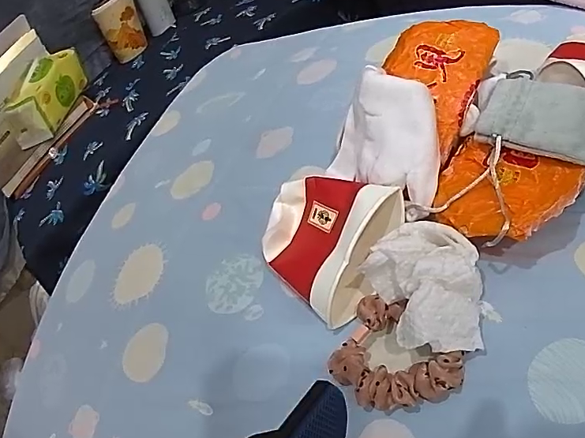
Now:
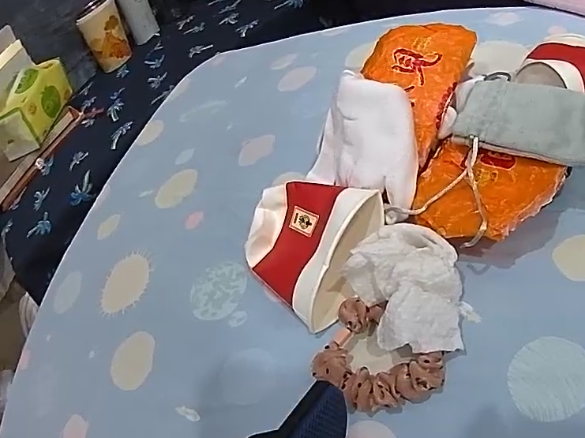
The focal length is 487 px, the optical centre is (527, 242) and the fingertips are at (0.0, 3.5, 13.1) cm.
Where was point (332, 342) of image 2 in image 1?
[350, 340]
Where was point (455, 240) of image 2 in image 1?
[477, 239]
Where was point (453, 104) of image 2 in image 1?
[475, 102]
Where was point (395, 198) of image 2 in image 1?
[416, 195]
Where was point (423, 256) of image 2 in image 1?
[445, 255]
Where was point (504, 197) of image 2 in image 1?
[527, 197]
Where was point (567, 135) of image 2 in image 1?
out of view
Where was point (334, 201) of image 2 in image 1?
[354, 197]
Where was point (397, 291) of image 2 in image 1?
[418, 290]
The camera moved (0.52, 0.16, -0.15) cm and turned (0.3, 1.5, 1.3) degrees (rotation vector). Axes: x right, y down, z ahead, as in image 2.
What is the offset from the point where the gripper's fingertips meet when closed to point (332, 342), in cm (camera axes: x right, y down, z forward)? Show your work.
Same point in image 1: (350, 340)
Lens distortion: too large to triangulate
Estimated depth: about 25.5 cm
Right of the camera: about -11.0 cm
Down from the camera: about 5.7 cm
From the fingertips = (right, down, depth) - fingertips = (-11.0, 5.7, 25.5) - (0.0, 3.5, 13.1) = (-11.0, 2.2, 12.4) cm
Between the fingers? no
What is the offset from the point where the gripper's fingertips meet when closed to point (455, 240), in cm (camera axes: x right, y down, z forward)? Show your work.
Same point in image 1: (477, 239)
Lens distortion: small
Corrected for the turn = (477, 239) rotated by (-0.3, -1.5, -1.3) degrees = (464, 243)
Shift in x = 464 - 455 = 9 px, too small to triangulate
Estimated depth: about 27.1 cm
Right of the camera = (x - centre x) * depth / focal length = (455 - 527) * 27.1 / 487 = -4.0 cm
Down from the camera = (y - centre y) * depth / focal length = (240 - 242) * 27.1 / 487 = -0.1 cm
From the fingertips = (right, down, depth) - fingertips = (-4.0, -0.1, 27.1) - (0.0, 3.5, 13.1) = (-4.0, -3.6, 14.0) cm
Between the fingers? no
